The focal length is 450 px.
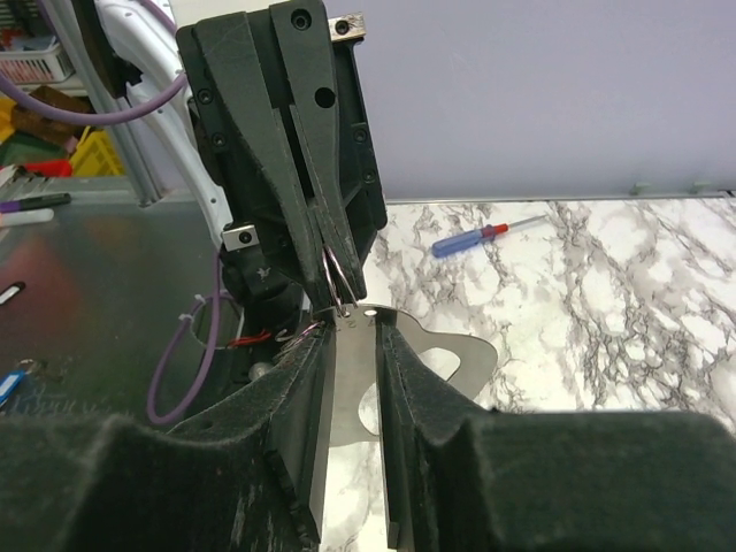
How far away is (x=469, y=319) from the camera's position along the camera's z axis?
57.2 centimetres

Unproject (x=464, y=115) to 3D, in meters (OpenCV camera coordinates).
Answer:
(0.142, -0.251, 0.688)

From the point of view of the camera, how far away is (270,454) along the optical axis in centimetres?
7.4

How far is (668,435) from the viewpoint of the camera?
32 millimetres

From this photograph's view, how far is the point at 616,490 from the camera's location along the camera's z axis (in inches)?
1.15

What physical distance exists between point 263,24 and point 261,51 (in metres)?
0.010

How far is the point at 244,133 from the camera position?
0.164 meters

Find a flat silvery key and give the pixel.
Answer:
[351, 380]

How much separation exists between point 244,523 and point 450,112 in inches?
27.53

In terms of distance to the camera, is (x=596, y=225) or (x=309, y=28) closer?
(x=309, y=28)

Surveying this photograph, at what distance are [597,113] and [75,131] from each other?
2.120m

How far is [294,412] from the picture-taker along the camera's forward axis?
0.305ft

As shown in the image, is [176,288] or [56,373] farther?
[176,288]

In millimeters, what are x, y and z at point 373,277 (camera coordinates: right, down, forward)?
(2, -2, 628)

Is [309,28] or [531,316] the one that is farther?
[531,316]

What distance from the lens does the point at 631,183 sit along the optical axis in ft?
2.561

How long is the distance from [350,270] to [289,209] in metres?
0.030

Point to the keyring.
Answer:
(337, 275)

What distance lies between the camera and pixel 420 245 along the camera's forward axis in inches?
26.38
